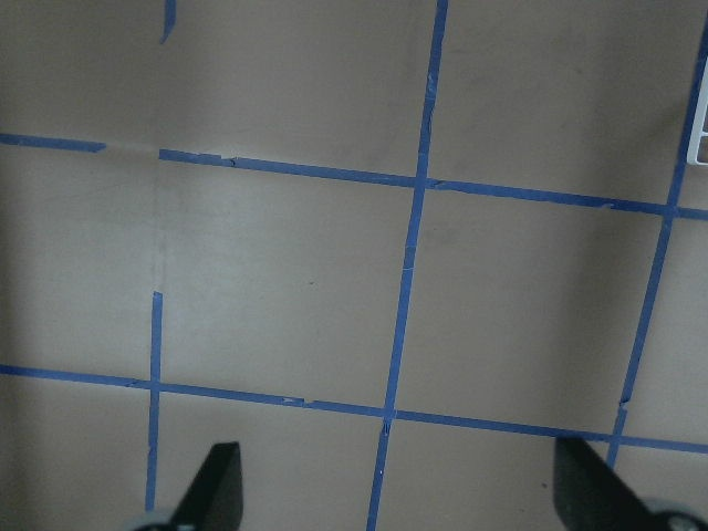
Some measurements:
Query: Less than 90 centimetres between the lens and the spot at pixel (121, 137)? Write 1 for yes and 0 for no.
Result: 1
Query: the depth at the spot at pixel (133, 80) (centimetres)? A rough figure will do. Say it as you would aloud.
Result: forty-eight centimetres
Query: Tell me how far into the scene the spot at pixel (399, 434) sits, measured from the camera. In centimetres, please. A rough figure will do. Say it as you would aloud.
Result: fifty-four centimetres
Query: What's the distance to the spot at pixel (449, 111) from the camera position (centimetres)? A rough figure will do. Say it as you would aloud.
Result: forty-seven centimetres
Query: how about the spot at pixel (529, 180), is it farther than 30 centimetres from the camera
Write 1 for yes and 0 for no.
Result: 1
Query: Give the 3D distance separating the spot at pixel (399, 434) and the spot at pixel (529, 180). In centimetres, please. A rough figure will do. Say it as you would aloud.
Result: twenty-nine centimetres
